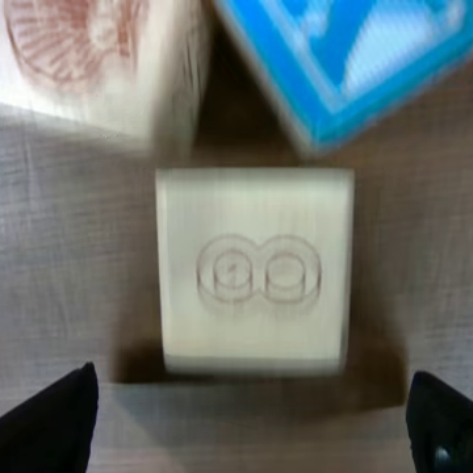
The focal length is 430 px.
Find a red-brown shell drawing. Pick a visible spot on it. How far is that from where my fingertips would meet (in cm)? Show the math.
Where the fingertips would meet: pixel (251, 392), depth ≈ 9.5 cm
Red-brown shell drawing: pixel (67, 33), depth ≈ 6.0 cm
Forward = object depth - fingertip depth = 6.0 - 9.5 = -3.5 cm
Right of the fingertips ≈ -2.6 cm
Down from the fingertips ≈ -6.4 cm
Straight-line distance = √(forward² + right² + down²) = √((-3.5)² + (-2.6)² + (-6.4)²) = 7.7 cm
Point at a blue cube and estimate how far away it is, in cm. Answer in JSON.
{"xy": [344, 54], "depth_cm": 5.9}
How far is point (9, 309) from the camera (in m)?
0.101
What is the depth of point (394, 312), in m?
0.096
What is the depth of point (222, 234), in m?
0.065
